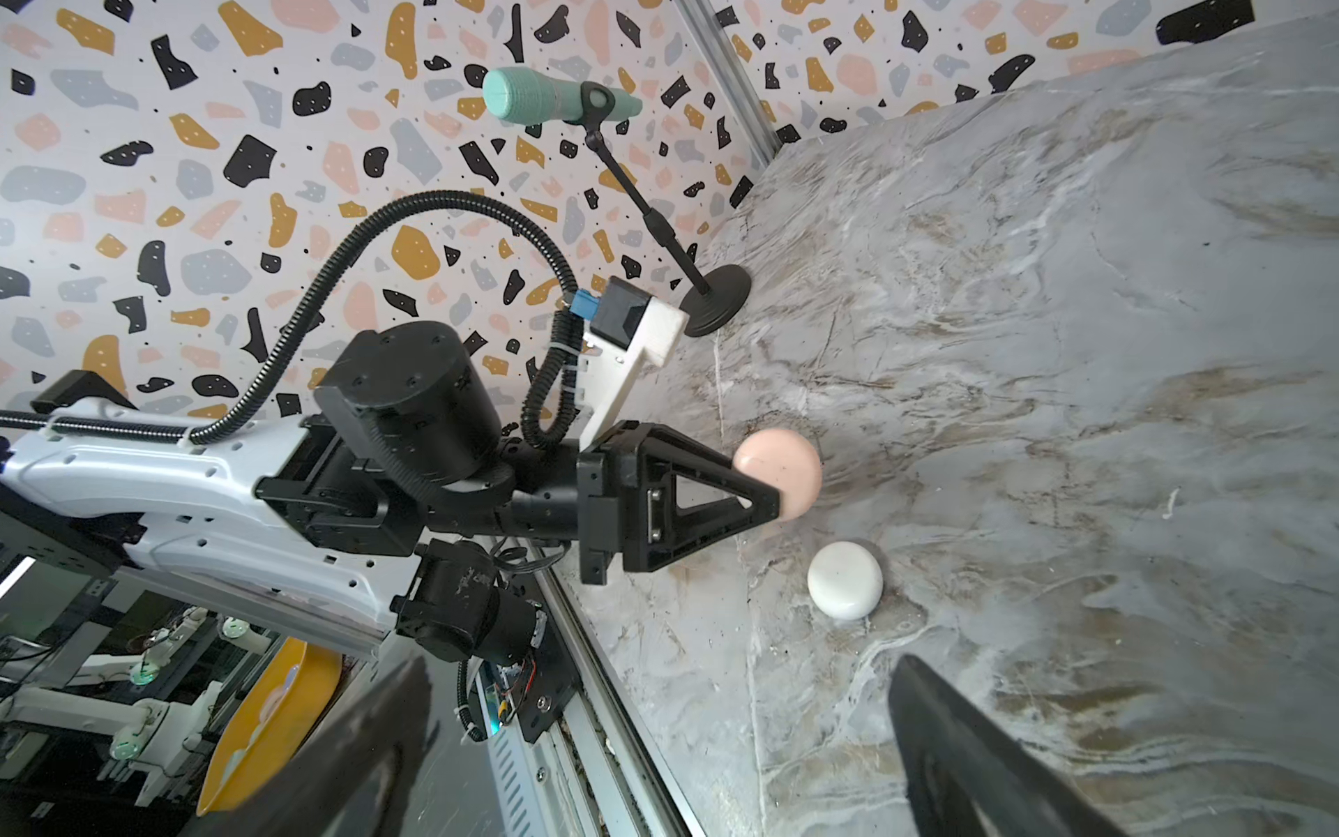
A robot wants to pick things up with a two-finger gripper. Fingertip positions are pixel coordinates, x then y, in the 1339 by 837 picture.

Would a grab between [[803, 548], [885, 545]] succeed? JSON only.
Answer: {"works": false, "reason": "slips"}

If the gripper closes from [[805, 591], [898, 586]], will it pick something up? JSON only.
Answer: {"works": true}

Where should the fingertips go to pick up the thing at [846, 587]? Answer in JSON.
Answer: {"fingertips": [[813, 623], [885, 548]]}

